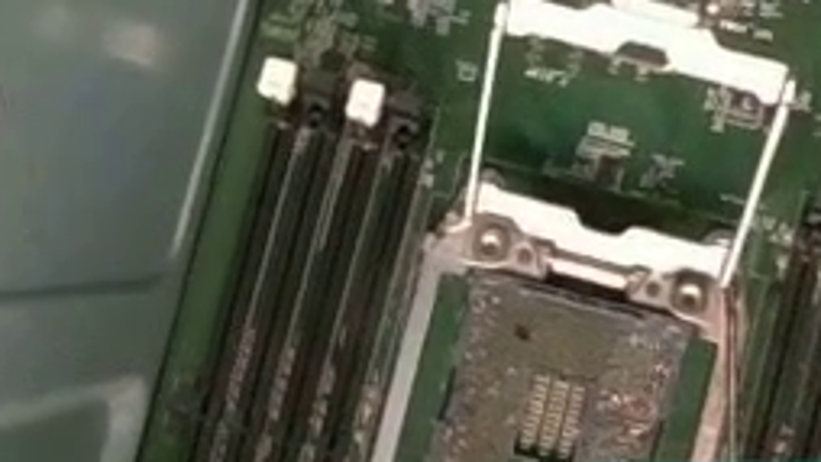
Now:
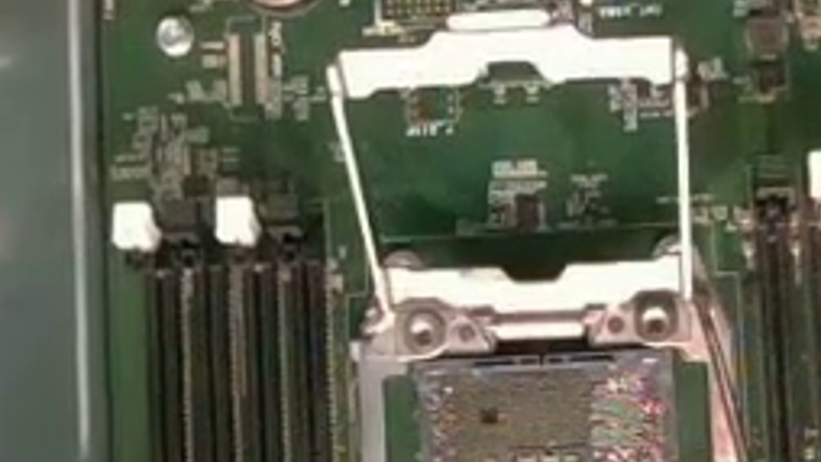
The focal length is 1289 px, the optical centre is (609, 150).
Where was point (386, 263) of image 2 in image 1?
[481, 177]
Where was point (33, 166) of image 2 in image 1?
[211, 3]
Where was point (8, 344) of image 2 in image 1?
[152, 145]
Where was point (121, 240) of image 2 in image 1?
[263, 88]
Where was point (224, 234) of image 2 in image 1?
[352, 110]
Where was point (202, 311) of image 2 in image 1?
[307, 168]
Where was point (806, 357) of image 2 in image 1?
[803, 366]
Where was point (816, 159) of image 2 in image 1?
out of view
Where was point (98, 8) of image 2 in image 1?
out of view
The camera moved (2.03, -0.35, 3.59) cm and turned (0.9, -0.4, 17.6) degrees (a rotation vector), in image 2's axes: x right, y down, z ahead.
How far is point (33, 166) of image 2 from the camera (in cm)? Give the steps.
In image 1: (211, 3)
Lens distortion: small
Without the rotation = (211, 3) rotated by (-0.9, 0.4, -17.6) degrees = (198, 149)
Shift in x = 198 - 33 = 165 px
Pixels from centre = 198 - 609 = -411 px
Depth = (focal length · move right - pixels from centre · move ahead) / shift = (1289 · 2.03 - (-411) · 3.59) / 165 = (2616.67 - (-1475.49)) / 165 = 4092.16 / 165 = 24.8 cm
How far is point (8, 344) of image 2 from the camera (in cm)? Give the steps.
In image 1: (152, 145)
Lens distortion: small
Without the rotation = (152, 145) rotated by (-0.9, 0.4, -17.6) degrees = (184, 302)
Shift in x = 184 - 8 = 176 px
Pixels from centre = 184 - 609 = -425 px
Depth = (focal length · move right - pixels from centre · move ahead) / shift = (1289 · 2.03 - (-425) · 3.59) / 176 = (2616.67 - (-1525.75)) / 176 = 4142.42 / 176 = 23.5 cm
